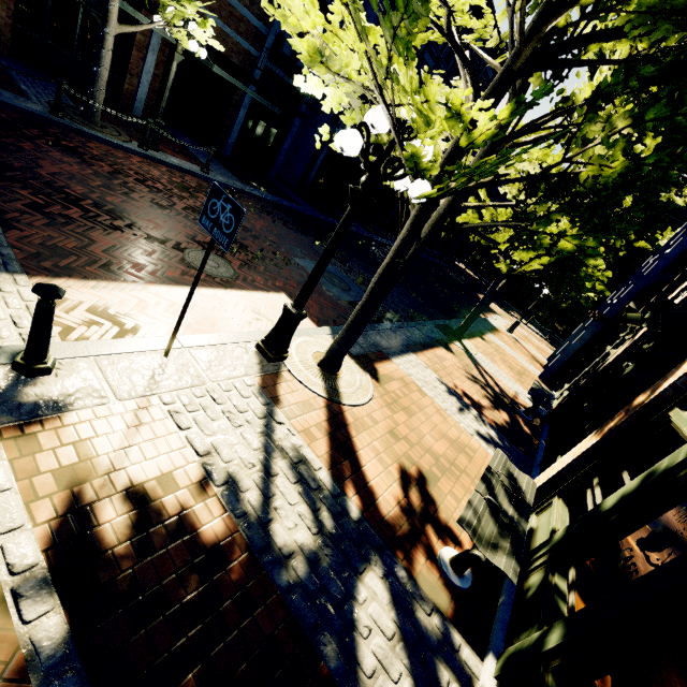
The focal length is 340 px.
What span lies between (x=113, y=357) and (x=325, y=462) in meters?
2.58

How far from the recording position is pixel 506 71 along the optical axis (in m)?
3.28

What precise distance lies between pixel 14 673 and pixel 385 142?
17.6ft

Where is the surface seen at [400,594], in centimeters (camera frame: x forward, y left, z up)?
(323, -54, -236)

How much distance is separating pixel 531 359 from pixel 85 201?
18.5 metres

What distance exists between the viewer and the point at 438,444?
19.0 feet

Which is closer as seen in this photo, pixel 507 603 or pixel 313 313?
pixel 507 603

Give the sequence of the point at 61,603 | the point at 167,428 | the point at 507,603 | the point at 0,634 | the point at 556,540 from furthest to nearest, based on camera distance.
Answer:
the point at 556,540 → the point at 507,603 → the point at 167,428 → the point at 61,603 → the point at 0,634

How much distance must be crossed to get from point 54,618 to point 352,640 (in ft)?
6.63

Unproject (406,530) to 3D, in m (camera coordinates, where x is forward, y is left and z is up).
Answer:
(3.92, -0.72, -2.14)

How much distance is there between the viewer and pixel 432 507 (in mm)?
4473

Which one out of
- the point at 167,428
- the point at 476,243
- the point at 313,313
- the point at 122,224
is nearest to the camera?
the point at 167,428

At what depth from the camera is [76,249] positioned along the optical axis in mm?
4906

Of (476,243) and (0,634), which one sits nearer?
(0,634)

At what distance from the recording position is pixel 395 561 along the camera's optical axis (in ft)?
11.4

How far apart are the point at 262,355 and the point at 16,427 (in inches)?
110

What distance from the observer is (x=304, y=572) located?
2.91 metres

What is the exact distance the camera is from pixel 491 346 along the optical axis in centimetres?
1458

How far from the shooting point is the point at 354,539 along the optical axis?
3434mm

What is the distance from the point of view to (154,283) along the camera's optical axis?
5.26m

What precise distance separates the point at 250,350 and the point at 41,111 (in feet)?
27.6

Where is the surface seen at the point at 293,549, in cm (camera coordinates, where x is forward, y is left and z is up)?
(302, 44, -181)

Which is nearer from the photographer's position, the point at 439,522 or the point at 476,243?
the point at 439,522
